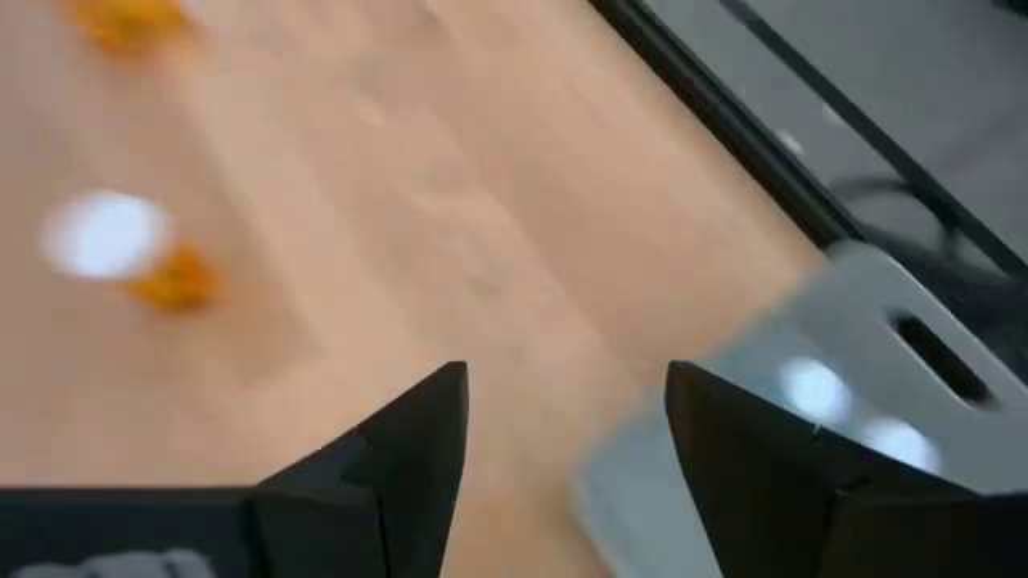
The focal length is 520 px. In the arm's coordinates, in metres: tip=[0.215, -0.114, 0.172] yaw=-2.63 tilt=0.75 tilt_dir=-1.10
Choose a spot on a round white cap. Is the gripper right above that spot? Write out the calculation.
Round white cap: at (108, 230)
Where the gripper would land: (523, 457)
Gap right in the picture ~ -0.200 m
Gap up in the picture ~ 0.094 m
Picture right, in the arm's axes = (cos(yaw), sin(yaw)) = (cos(-2.63), sin(-2.63)) = (-0.872, -0.490)
Picture up, in the arm's axes = (-sin(yaw), cos(yaw)) = (0.490, -0.872)
Move = gap right * picture right + gap up * picture up = -0.200 * (-0.872, -0.490) + 0.094 * (0.490, -0.872) = (0.220, 0.016) m
Target = tip + move = (0.215, -0.114) + (0.220, 0.016) = (0.435, -0.098) m
Distance to move = sqrt(0.220**2 + 0.016**2) = 0.221 m
Lined up (within 0.02 m)? 0.221 >= 0.02, so no
